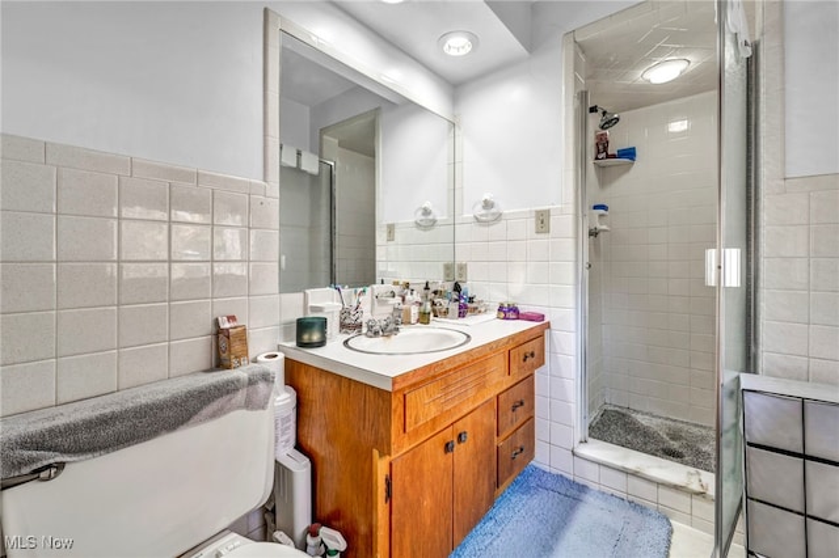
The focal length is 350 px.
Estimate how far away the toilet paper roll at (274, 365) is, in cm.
114.6
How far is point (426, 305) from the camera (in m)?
1.68
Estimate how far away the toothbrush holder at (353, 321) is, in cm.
143.7
